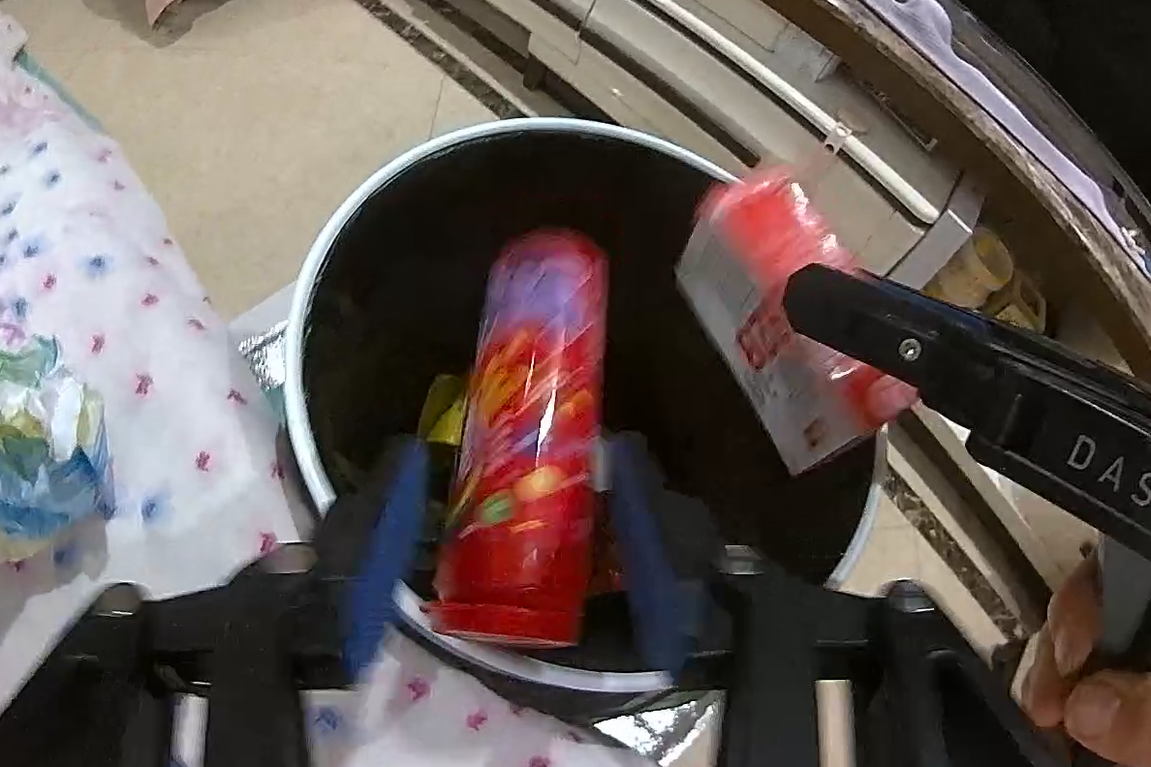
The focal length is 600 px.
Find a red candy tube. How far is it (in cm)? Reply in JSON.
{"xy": [525, 437], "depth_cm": 10.1}
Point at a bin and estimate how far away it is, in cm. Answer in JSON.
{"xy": [346, 282], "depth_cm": 18.6}
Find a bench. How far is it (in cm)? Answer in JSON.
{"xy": [84, 282], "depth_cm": 18.1}
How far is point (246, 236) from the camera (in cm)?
78.4
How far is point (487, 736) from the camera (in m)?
0.13
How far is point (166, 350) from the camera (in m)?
0.18
